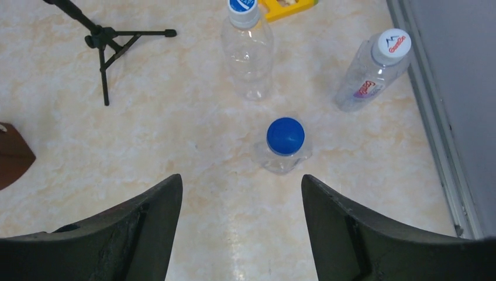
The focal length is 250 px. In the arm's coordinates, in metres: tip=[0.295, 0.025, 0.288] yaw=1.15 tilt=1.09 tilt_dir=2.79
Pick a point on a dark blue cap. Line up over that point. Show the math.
Dark blue cap: at (285, 136)
Spot straight below the gripper: (264, 190)
Offset right in the image ~ 0.028 m
Offset up in the image ~ 0.036 m
Image right, in the arm's axes = (cos(yaw), sin(yaw)) = (cos(1.15), sin(1.15)) = (0.408, 0.913)
Image up, in the arm's axes = (-sin(yaw), cos(yaw)) = (-0.913, 0.408)
Move = offset right * image right + offset up * image up = 0.028 * (0.408, 0.913) + 0.036 * (-0.913, 0.408) = (-0.021, 0.040) m
New position = tip + move = (0.295, 0.025) + (-0.021, 0.040) = (0.274, 0.065) m
Distance to move = sqrt((-0.021)**2 + 0.040**2) = 0.045 m
Already lined up (within 0.02 m)? 0.045 >= 0.02, so no
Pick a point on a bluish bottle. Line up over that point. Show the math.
Bluish bottle: at (365, 82)
Spot straight below the gripper: (264, 190)
Offset right in the image ~ 0.126 m
Offset up in the image ~ 0.120 m
Image right, in the arm's axes = (cos(yaw), sin(yaw)) = (cos(1.15), sin(1.15)) = (0.408, 0.913)
Image up, in the arm's axes = (-sin(yaw), cos(yaw)) = (-0.913, 0.408)
Move = offset right * image right + offset up * image up = 0.126 * (0.408, 0.913) + 0.120 * (-0.913, 0.408) = (-0.058, 0.164) m
New position = tip + move = (0.295, 0.025) + (-0.058, 0.164) = (0.237, 0.189) m
Distance to move = sqrt((-0.058)**2 + 0.164**2) = 0.174 m
Already lined up (within 0.02 m)? 0.174 >= 0.02, so no
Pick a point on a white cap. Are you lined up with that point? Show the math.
White cap: at (392, 45)
Spot straight below the gripper: (264, 190)
Offset right in the image ~ 0.137 m
Offset up in the image ~ 0.135 m
Image right, in the arm's axes = (cos(yaw), sin(yaw)) = (cos(1.15), sin(1.15)) = (0.408, 0.913)
Image up, in the arm's axes = (-sin(yaw), cos(yaw)) = (-0.913, 0.408)
Move = offset right * image right + offset up * image up = 0.137 * (0.408, 0.913) + 0.135 * (-0.913, 0.408) = (-0.067, 0.180) m
New position = tip + move = (0.295, 0.025) + (-0.067, 0.180) = (0.228, 0.205) m
Distance to move = sqrt((-0.067)**2 + 0.180**2) = 0.192 m
Lined up (within 0.02 m)? 0.192 >= 0.02, so no
